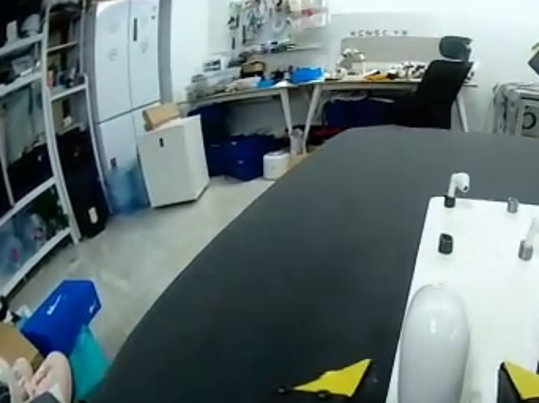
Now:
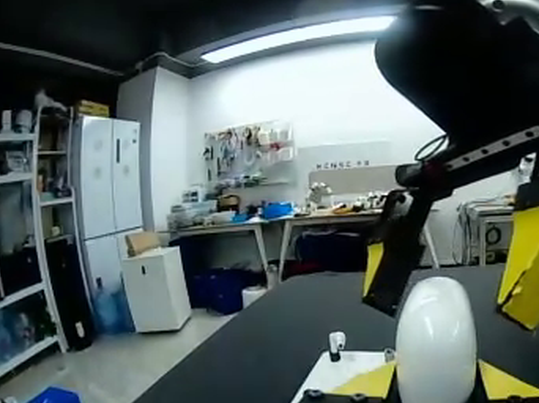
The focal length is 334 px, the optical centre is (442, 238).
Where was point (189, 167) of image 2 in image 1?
[212, 37]
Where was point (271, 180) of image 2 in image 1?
[301, 45]
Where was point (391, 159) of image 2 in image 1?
[432, 30]
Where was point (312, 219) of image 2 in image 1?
[344, 84]
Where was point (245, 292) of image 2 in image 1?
[266, 157]
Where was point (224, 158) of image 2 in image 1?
[251, 25]
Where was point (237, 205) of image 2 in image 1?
[262, 71]
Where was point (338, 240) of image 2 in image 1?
[369, 105]
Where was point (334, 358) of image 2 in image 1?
[450, 203]
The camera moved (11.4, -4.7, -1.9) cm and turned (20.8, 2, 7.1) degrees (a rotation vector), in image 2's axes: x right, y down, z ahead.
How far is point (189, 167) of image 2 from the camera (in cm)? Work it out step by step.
Match in image 1: (212, 37)
Lens distortion: too large to triangulate
Depth ≈ 292.9 cm
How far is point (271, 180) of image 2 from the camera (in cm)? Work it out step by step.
Match in image 1: (301, 45)
Lens distortion: too large to triangulate
Depth ≈ 298.2 cm
